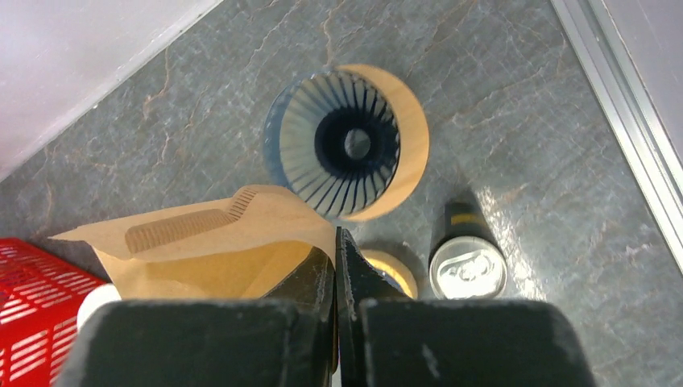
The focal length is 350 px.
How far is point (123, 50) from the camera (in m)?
0.47
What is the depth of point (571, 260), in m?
0.36
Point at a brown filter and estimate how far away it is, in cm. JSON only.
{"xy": [209, 242], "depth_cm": 14.1}
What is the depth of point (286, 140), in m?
0.24
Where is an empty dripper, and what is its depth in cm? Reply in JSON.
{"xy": [346, 145], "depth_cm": 28.1}
